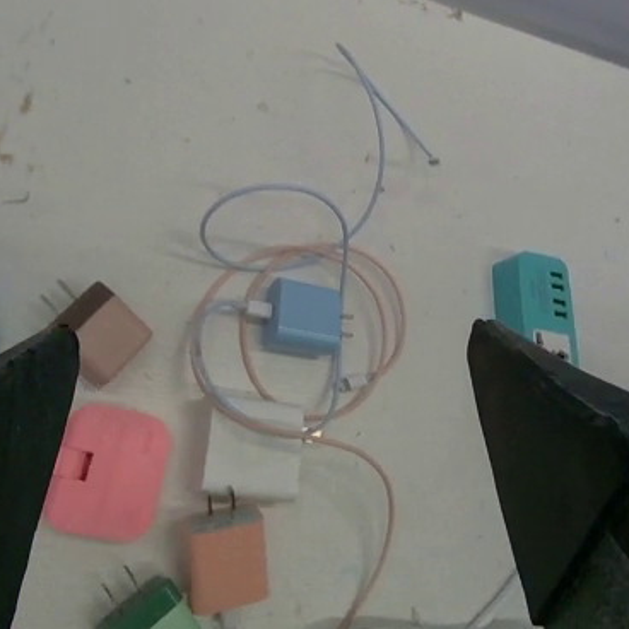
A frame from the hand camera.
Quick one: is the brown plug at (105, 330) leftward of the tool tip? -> Yes.
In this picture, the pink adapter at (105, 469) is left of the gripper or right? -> left
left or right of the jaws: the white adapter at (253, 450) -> left
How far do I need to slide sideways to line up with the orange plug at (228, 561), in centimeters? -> 3.5 to the left
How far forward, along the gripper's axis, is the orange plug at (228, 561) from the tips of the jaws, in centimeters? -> 1.7
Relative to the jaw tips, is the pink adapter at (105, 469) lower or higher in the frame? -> Lower.
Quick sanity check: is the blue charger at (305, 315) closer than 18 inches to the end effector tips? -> Yes.
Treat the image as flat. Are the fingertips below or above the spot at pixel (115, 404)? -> Above.
